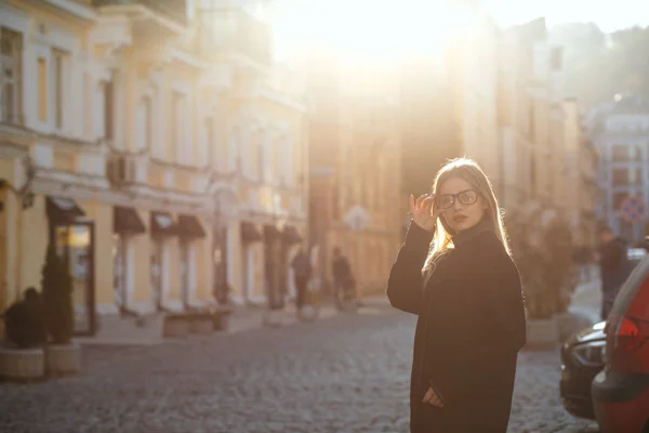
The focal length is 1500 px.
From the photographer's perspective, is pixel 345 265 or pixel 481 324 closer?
pixel 481 324

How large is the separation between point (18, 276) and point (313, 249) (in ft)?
73.0

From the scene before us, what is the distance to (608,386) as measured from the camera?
7840mm

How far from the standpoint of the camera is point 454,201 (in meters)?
5.55

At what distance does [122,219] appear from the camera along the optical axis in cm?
3397

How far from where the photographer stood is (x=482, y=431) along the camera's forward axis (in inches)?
210

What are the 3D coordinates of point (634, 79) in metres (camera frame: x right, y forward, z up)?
(2.63, 12.71, 1.16)

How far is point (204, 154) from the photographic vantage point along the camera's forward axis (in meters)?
41.4

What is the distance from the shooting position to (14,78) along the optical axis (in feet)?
92.7

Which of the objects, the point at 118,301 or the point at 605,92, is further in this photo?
the point at 118,301

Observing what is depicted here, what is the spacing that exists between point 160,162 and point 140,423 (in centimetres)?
2470

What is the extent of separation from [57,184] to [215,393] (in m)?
15.4

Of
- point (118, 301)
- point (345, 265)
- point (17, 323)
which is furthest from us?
point (345, 265)

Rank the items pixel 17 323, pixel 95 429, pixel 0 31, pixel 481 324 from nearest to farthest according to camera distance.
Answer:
1. pixel 481 324
2. pixel 95 429
3. pixel 17 323
4. pixel 0 31

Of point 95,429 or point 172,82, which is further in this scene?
point 172,82

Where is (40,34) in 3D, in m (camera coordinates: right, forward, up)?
(-5.60, 29.50, 3.60)

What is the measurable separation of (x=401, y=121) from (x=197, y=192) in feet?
103

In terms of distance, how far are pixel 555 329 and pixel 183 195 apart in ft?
59.1

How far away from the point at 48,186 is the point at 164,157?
8.36 metres

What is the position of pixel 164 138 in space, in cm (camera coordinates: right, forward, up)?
(-404, 3788, 199)

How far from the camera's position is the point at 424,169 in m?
70.5

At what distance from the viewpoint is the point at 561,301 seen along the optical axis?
81.6 feet

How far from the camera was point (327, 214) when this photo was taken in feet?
186
